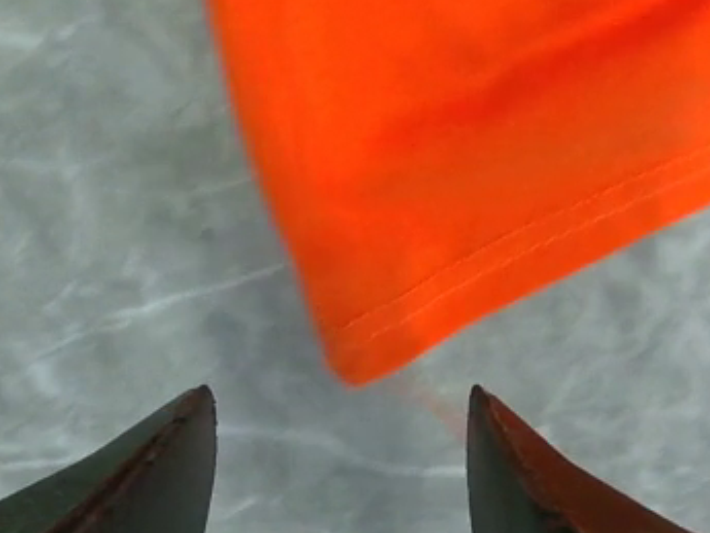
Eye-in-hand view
The surface at (3, 70) sits 14.9 centimetres from the camera.
The real-world distance between the surface at (649, 291) and the surface at (624, 196) is approximately 3.3 centimetres.
The surface at (449, 231) lies at roughly 17.7 centimetres from the camera.
Along the camera's viewing axis, the surface at (472, 116) is 16.4 centimetres out.
The Euclidean distance from the surface at (632, 531) to the surface at (470, 453) measures 6.1 centimetres.
In the real scene, the surface at (3, 70) and the surface at (449, 231) are separated by 9.3 centimetres, point to point.
